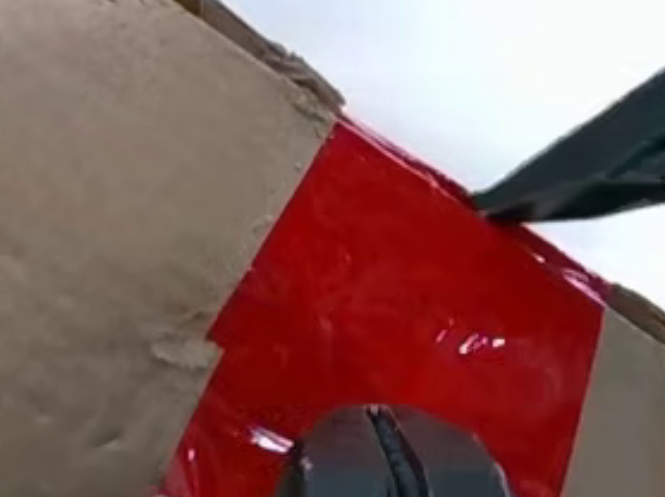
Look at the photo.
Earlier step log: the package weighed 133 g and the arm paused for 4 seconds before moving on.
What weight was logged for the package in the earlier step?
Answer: The package's logged weight was 133 g.
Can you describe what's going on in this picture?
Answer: A close-up view shows brown cardboard with a wide, shiny red strip across it, against a bright white background. A dark, pointed object reaches in from the right and meets the edge of the red strip, while another dark, rounded shape sits at the bottom.
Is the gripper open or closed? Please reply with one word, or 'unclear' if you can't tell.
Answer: Unclear
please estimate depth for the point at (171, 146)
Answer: 11.0 cm.
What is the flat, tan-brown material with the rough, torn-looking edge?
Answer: It looks like a piece of cardboard.
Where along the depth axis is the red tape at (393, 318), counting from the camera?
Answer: 11.8 cm.
